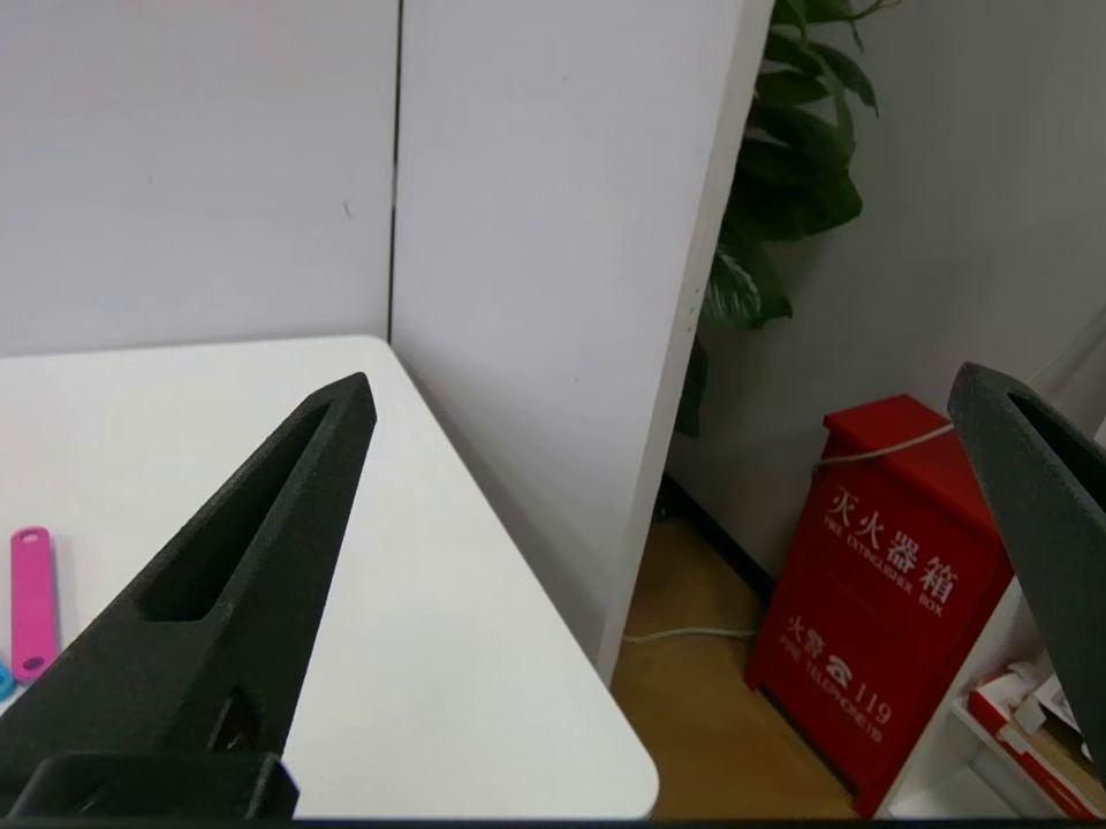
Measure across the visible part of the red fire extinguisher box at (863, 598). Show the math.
True size ≈ 30.8 cm
Endpoints: (787, 554), (965, 658)
Apparent size = sqrt((965 - 787)^2 + (658 - 554)^2) = 206 px
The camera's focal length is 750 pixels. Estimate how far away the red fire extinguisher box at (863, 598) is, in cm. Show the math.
Distance from the camera = focal length * true size / apparent size = 750 * 30.8 / 206 = 112.1 cm
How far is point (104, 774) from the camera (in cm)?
6.1
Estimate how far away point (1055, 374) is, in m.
1.020
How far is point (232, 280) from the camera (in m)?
0.730
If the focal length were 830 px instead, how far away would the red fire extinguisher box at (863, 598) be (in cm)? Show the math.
Distance from the camera = focal length * true size / apparent size = 830 * 30.8 / 206 = 124.1 cm
